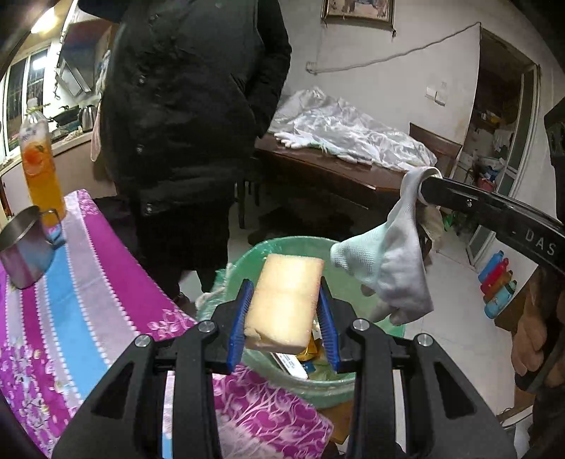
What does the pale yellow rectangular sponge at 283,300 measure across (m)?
0.03

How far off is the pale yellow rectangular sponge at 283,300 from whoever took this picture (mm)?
100

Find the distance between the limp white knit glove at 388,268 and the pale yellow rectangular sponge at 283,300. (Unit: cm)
10

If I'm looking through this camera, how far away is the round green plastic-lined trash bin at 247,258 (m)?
0.30

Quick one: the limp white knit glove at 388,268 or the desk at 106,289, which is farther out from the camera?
desk

